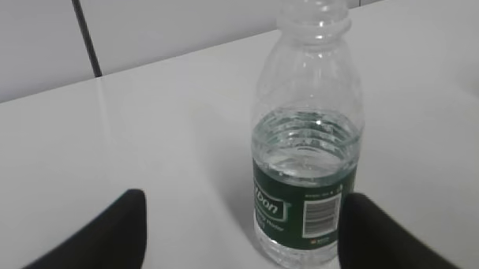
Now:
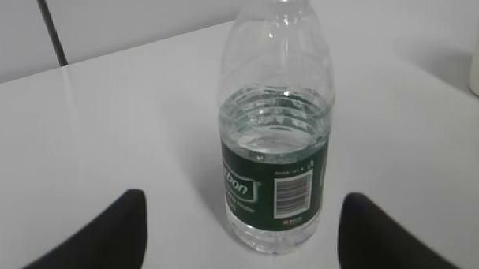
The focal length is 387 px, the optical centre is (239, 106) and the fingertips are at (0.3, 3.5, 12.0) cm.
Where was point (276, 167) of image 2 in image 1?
[306, 190]
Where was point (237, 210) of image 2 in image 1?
[265, 227]
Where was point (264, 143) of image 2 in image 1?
[293, 164]
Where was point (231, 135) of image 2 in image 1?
[262, 156]
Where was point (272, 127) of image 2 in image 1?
[300, 147]
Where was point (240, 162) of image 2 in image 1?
[271, 183]
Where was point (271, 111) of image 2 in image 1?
[300, 133]
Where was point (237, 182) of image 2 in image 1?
[267, 202]
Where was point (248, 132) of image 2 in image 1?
[277, 152]
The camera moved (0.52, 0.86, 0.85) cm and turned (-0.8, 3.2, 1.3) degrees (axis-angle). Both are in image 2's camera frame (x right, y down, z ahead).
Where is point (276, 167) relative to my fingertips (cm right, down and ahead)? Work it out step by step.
In image 1: (306, 190)
Lens distortion: small
With the camera's turn undone = (306, 190) rotated by (0.8, -3.2, -1.3) degrees = (286, 182)
Parallax in y = 182 − 167 = 15 px
Pixels from centre = 182 − 106 = 76 px
Depth = (focal length × move down − pixels from centre × move ahead) ÷ parallax = (387 × 0.86 − 76 × 0.85) ÷ 15 = (332.82 − 64.6) ÷ 15 = 268.22 ÷ 15 = 17.9 cm
Right of the camera = (x − centre x) × depth ÷ focal length = (276 − 239) × 17.9 ÷ 387 = 1.7 cm
Down from the camera = (y − centre y) × depth ÷ focal length = (167 − 106) × 17.9 ÷ 387 = 2.8 cm
From the fingertips = (right, down, depth) − fingertips = (1.7, 2.8, 17.9) − (0.3, 3.5, 12.0) = (1.4, -0.7, 5.9) cm
Is that point where the fingertips would close? no
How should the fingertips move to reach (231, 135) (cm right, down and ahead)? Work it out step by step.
In image 1: (262, 156)
Lens distortion: small
With the camera's turn undone = (262, 156) rotated by (0.8, -3.2, -1.3) degrees = (241, 150)
Parallax in y = 150 − 135 = 15 px
Pixels from centre = 150 − 106 = 44 px
Depth = (focal length × move down − pixels from centre × move ahead) ÷ parallax = (387 × 0.86 − 44 × 0.85) ÷ 15 = (332.82 − 37.4) ÷ 15 = 295.42 ÷ 15 = 19.7 cm
Right of the camera = (x − centre x) × depth ÷ focal length = (231 − 239) × 19.7 ÷ 387 = -0.4 cm
Down from the camera = (y − centre y) × depth ÷ focal length = (135 − 106) × 19.7 ÷ 387 = 1.5 cm
From the fingertips = (right, down, depth) − fingertips = (-0.4, 1.5, 19.7) − (0.3, 3.5, 12.0) = (-0.7, -2.0, 7.7) cm
Is that point where the fingertips would close? no
